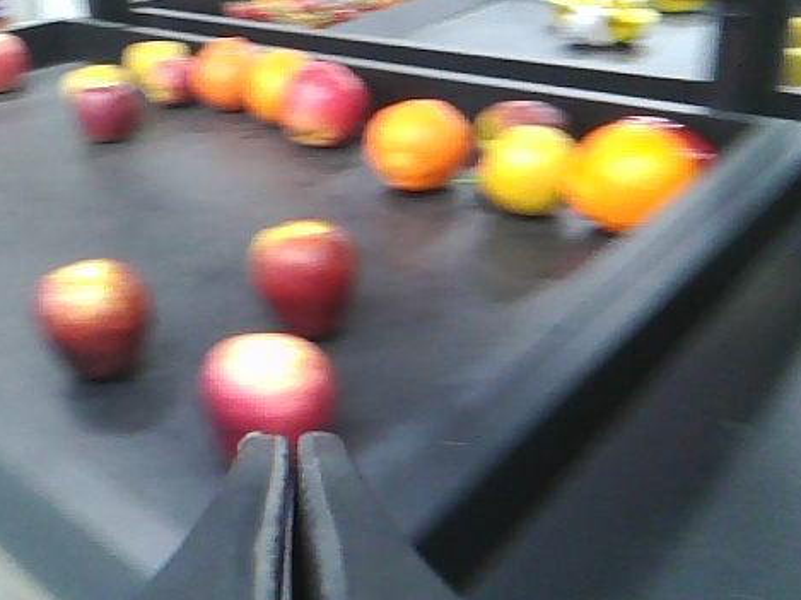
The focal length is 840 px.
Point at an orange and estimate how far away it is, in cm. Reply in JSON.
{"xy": [417, 141], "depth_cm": 83.1}
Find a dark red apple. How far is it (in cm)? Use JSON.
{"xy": [303, 262], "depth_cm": 59.5}
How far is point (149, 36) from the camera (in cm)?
134.2
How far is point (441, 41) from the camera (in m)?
1.434
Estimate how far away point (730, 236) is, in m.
0.595
